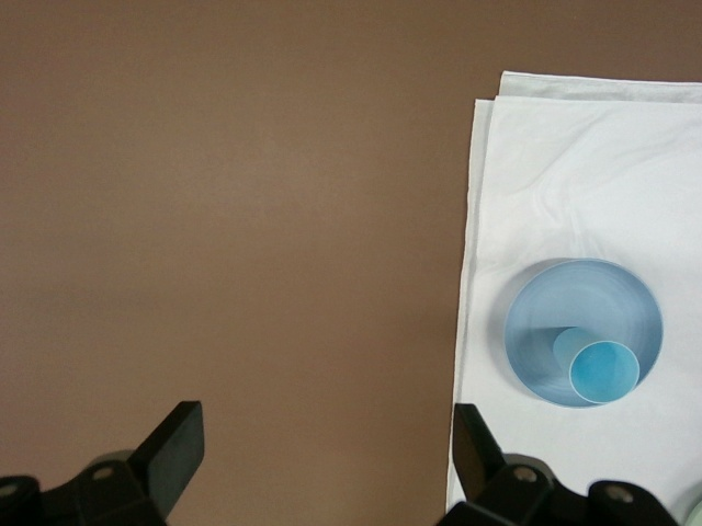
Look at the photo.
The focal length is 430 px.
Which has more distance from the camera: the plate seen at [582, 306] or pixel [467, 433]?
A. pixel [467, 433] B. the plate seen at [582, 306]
B.
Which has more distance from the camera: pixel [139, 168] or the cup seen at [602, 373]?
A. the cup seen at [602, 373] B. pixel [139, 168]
B.
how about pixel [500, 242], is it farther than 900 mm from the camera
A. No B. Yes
A.
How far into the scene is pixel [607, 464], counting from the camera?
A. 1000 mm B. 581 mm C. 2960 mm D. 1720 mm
B.
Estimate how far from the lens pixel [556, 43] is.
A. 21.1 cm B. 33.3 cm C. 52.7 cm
C.
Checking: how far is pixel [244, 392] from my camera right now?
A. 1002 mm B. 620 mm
B.
